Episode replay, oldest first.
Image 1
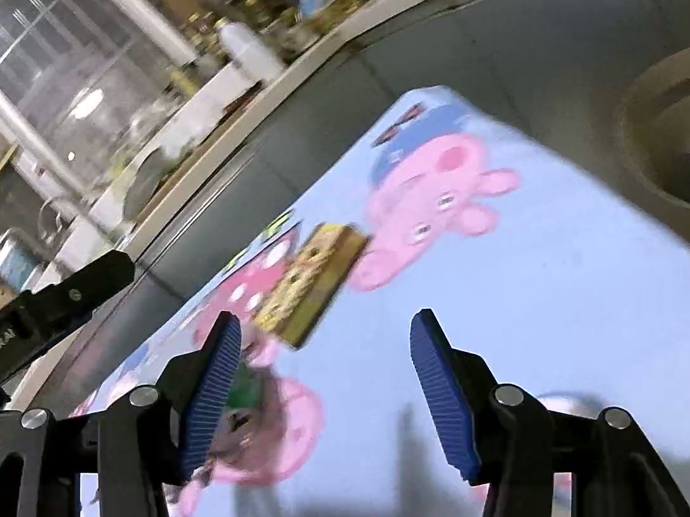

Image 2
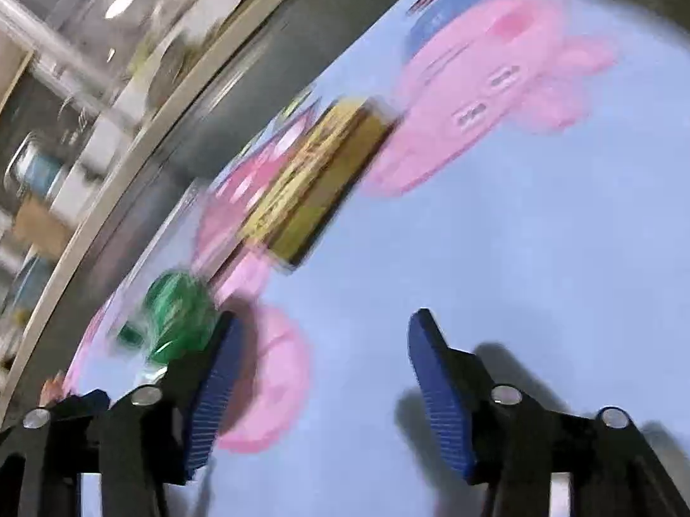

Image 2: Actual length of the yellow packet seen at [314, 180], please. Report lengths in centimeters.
About 11.5 centimetres, I think.
